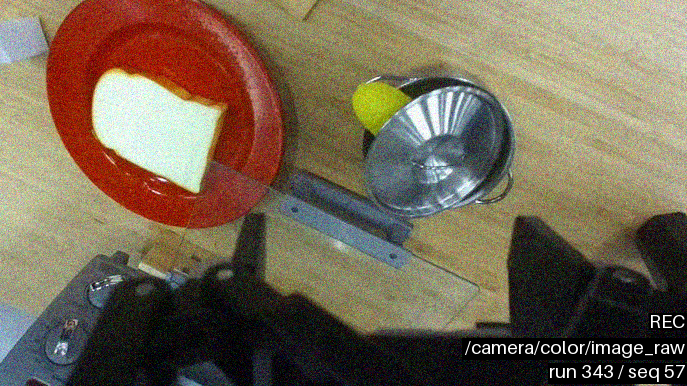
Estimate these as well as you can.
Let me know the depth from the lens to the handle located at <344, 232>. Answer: Approximately 0.431 m.
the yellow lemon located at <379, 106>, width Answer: About 0.035 m, judging by the image.
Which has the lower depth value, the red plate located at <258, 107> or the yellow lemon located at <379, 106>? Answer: The nearer one is the yellow lemon.
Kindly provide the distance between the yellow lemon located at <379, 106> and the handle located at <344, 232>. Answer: That's roughly 0.147 m.
